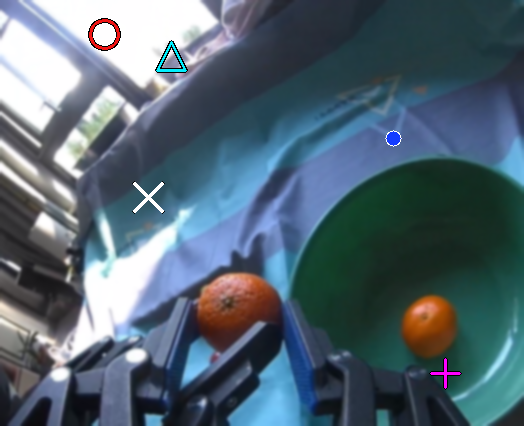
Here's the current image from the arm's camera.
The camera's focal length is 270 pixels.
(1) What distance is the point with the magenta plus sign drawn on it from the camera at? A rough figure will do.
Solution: It's about 6 inches away.
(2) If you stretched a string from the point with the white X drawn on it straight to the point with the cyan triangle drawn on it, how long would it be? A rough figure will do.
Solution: It comes to 36 inches.
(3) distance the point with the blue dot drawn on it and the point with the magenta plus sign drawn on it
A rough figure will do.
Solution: They're about 11 inches apart.
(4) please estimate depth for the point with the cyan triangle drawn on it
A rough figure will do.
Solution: It's about 44 inches away.
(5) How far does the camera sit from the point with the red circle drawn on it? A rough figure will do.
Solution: It's 36 inches away.
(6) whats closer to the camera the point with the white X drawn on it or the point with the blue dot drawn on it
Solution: The point with the blue dot drawn on it is the nearer one.
